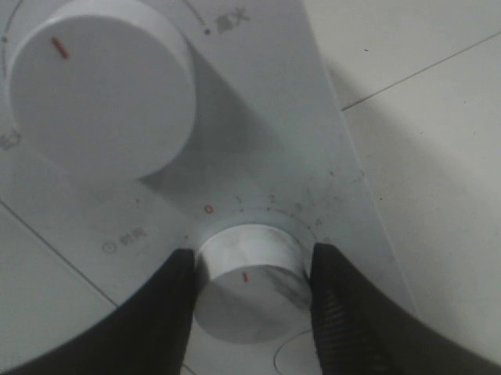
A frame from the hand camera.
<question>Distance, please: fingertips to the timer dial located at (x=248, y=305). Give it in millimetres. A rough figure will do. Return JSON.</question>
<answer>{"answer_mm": 10}</answer>
